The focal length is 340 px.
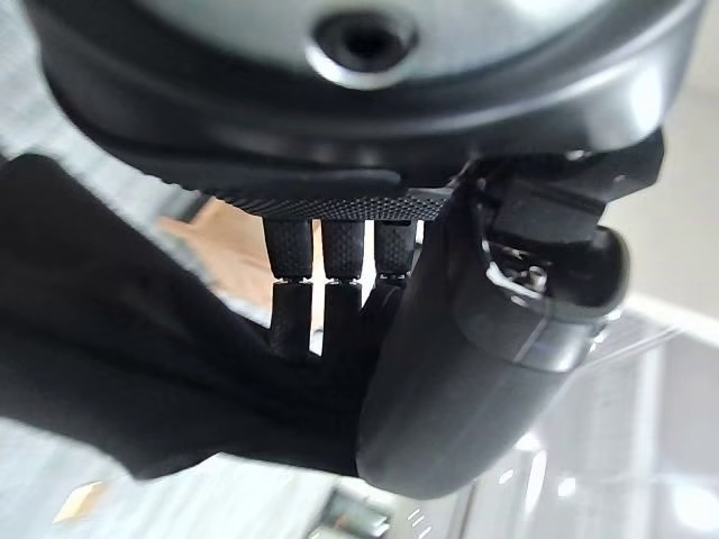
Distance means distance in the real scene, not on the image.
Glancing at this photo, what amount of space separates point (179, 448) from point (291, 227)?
0.086m

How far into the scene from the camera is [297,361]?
13.2 centimetres

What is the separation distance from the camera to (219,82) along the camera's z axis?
1.97 inches

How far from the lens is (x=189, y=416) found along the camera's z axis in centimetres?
11.7

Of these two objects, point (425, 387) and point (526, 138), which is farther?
point (425, 387)

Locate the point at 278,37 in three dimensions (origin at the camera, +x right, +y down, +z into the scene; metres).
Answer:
(-0.013, -0.033, 0.045)

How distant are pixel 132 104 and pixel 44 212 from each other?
0.083m

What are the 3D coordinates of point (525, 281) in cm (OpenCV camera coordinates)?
(2.9, 0.0, 6.7)

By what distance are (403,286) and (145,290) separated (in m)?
0.095

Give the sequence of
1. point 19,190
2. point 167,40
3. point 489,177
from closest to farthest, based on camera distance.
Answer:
1. point 167,40
2. point 489,177
3. point 19,190

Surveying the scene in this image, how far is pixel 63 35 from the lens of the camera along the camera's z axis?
0.044 meters

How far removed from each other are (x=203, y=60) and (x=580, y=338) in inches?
3.08

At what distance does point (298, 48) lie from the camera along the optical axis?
47mm

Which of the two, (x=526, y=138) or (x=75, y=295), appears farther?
(x=75, y=295)

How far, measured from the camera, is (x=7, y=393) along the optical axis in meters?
0.103

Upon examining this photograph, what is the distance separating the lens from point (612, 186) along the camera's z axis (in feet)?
0.206

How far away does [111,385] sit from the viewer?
112mm

